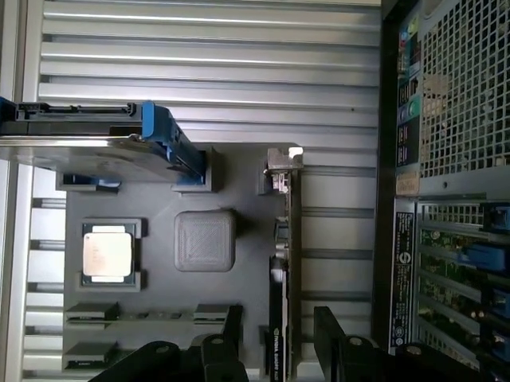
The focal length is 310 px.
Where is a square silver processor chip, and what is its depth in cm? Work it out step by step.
Location: (107, 250)
Edge pixels: (83, 255), (131, 255)
Span in pixels = 131 − 83 = 48 px
Real span ≈ 4.3 cm
Distance = focal length × real span ÷ span in pixels = 310 × 4.3 ÷ 48 = 27.8 cm
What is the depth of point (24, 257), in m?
0.294
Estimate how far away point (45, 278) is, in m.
0.293
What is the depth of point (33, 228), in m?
0.295
